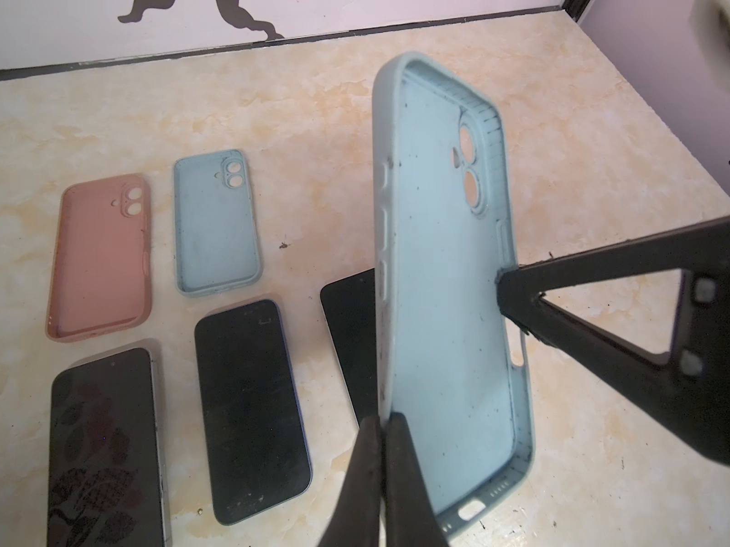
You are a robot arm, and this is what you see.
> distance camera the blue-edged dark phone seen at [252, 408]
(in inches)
About 10.0 in
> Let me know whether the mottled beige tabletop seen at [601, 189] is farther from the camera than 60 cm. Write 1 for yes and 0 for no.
0
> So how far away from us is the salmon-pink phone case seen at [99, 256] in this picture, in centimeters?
About 29.6 cm
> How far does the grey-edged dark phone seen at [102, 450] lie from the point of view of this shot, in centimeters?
About 23.8 cm
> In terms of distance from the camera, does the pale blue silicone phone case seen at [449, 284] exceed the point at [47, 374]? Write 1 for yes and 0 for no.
0
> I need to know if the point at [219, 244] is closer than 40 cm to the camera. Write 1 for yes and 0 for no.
1
